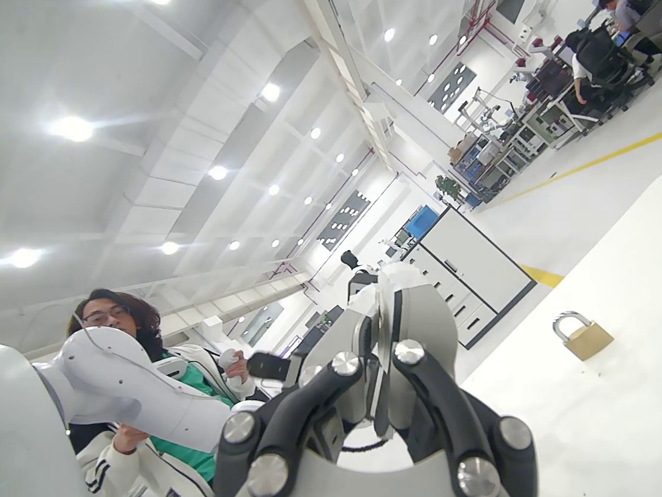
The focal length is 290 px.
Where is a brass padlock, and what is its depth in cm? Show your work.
Pixel: (589, 339)
Endpoints: (567, 347), (591, 321)
Span in the image = √((591 - 567)² + (347 - 321)²) = 35 px
Physical span ≈ 4.1 cm
Distance = focal length × physical span / span in the image = 290 × 4.1 / 35 = 34.0 cm
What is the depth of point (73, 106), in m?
2.10
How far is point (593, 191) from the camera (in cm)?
265.8
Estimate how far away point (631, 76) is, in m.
3.51
